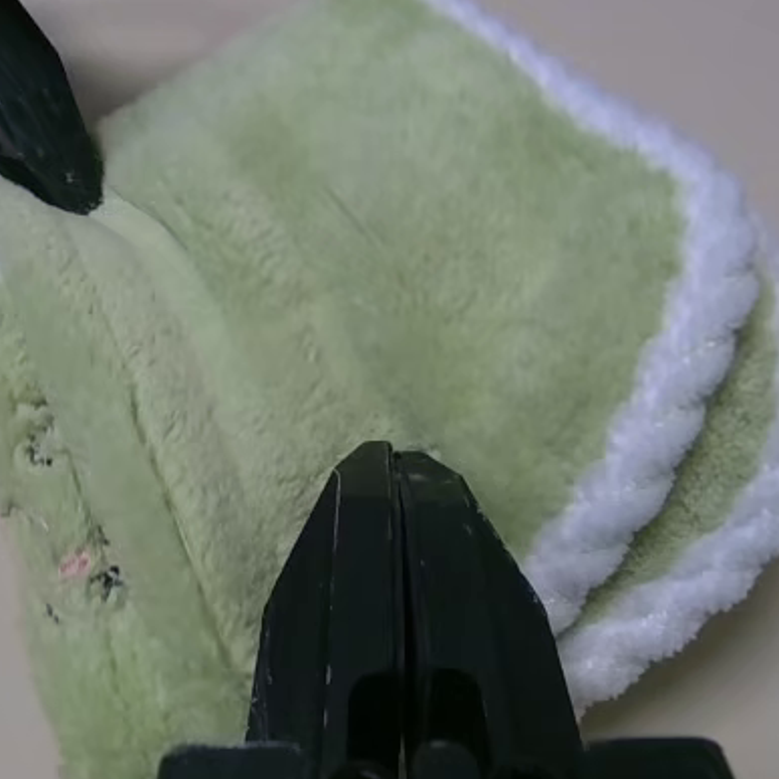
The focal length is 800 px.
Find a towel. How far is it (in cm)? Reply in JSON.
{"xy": [377, 224], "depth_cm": 15.4}
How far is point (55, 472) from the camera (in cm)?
11.6
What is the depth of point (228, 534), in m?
0.12
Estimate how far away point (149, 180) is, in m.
0.19
